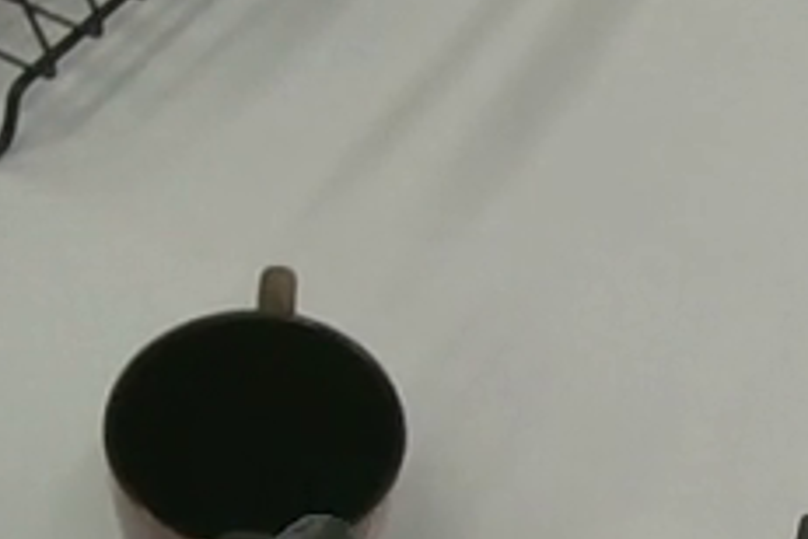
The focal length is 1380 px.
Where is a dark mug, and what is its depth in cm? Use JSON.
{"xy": [253, 421], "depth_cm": 34.6}
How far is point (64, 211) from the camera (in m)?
0.444
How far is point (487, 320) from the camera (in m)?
0.458
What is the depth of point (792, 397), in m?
0.468
